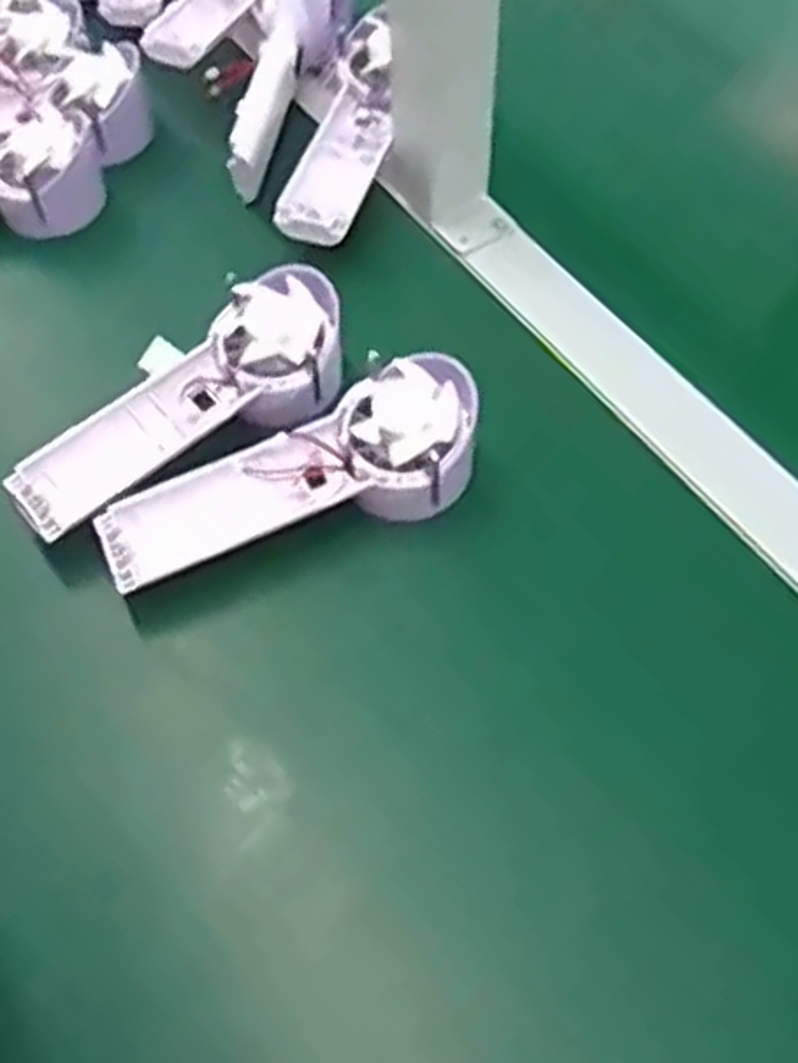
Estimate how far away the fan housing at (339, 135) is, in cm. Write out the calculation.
Edges: (385, 15), (289, 240)
Real span ≈ 13.9 cm
Span in pixels = sqrt((385 - 289)^2 + (240 - 15)^2) = 245 px
Focal length ≈ 1090 px
Distance = focal length * real span / span in pixels = 1090 * 13.9 / 245 = 61.8 cm
